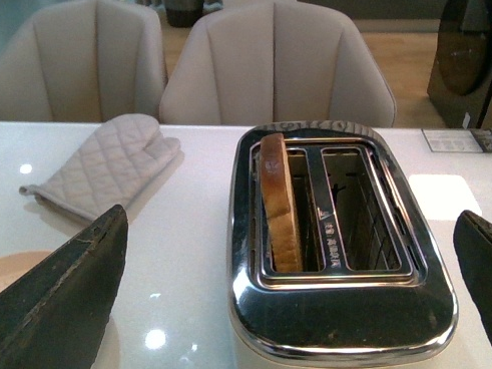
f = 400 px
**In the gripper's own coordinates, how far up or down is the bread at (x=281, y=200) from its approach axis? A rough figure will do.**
Down: 11 centimetres.

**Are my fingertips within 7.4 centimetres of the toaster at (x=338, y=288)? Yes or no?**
no

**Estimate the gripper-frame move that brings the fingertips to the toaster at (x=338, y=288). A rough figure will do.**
Right: 4 centimetres, down: 14 centimetres and forward: 10 centimetres.

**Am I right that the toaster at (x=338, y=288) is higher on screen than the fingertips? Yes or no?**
No.

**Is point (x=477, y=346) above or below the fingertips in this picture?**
Below.

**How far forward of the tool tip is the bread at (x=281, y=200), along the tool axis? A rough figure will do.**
Approx. 14 centimetres.

